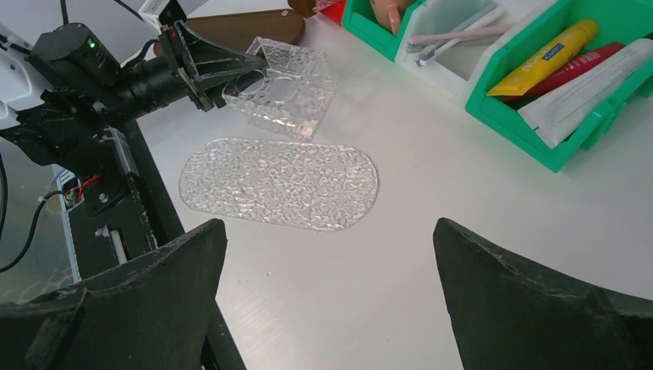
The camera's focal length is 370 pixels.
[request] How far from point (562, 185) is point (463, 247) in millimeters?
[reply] ~323 mm
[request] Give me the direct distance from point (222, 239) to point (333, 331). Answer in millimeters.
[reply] ~266 mm
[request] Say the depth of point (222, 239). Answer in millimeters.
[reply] ~146 mm
